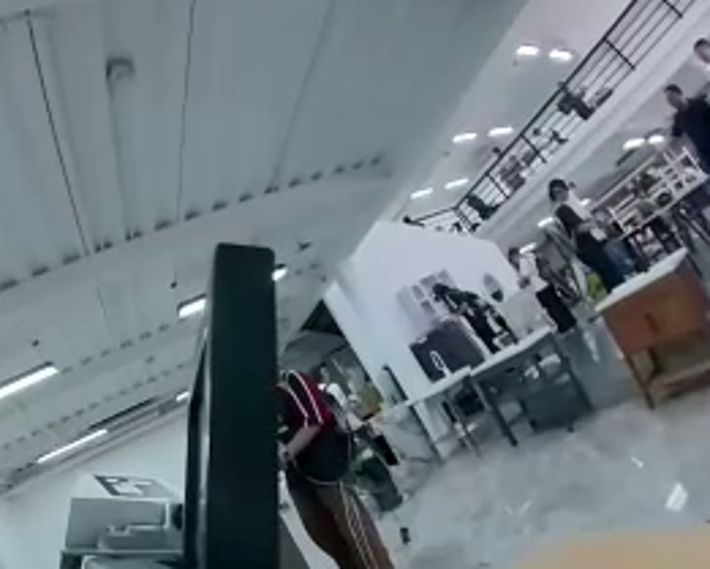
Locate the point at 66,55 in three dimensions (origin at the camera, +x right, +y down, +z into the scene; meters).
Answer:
(-1.150, -1.072, 1.447)

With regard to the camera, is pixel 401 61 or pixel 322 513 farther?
pixel 401 61

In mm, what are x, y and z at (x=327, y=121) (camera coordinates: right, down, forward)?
(-163, -1201, 3060)

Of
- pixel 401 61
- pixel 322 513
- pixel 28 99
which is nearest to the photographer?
pixel 28 99

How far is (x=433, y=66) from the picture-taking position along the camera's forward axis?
10.627 ft

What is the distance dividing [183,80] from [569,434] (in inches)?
138.96

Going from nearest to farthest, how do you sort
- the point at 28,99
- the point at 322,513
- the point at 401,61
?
1. the point at 28,99
2. the point at 322,513
3. the point at 401,61

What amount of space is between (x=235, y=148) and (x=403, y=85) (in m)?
1.436

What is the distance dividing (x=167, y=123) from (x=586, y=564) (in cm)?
258.1

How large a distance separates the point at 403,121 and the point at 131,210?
2.386m

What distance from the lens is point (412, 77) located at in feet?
10.525

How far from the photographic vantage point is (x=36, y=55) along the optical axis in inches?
52.93

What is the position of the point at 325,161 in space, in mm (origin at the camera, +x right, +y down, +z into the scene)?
(-222, -1018, 3480)

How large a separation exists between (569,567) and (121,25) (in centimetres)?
244.7

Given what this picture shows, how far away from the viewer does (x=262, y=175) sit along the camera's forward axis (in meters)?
3.103

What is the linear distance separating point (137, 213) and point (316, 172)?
1561 millimetres

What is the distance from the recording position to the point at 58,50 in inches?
55.14

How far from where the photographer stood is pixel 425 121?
11.982ft

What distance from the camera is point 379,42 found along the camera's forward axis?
2.684 metres

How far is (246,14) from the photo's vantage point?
1.930 meters

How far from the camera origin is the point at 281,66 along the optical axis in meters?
2.362

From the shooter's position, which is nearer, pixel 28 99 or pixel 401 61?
pixel 28 99
